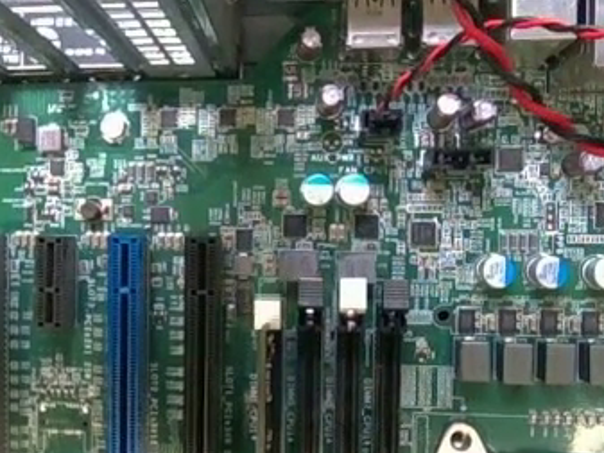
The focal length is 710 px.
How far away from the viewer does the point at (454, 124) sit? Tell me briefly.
Relative to the camera, the point at (454, 124) sits at a depth of 19.1 cm.

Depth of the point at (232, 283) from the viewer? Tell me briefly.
The point at (232, 283) is at a depth of 19.0 cm.

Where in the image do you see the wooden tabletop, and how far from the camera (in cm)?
This photo doesn't show any wooden tabletop.

